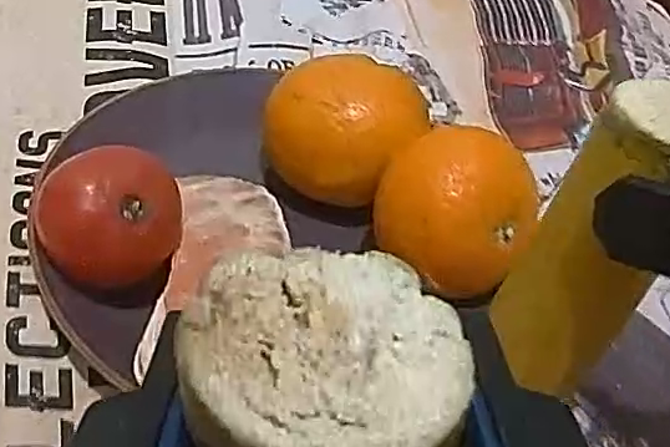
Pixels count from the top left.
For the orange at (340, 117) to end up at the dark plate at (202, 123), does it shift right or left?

left

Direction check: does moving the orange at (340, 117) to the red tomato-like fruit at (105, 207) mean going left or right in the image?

left

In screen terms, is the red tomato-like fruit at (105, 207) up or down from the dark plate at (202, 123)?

down

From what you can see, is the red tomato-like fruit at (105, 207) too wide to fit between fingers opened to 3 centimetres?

yes

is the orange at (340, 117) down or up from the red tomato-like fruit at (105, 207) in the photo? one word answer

up

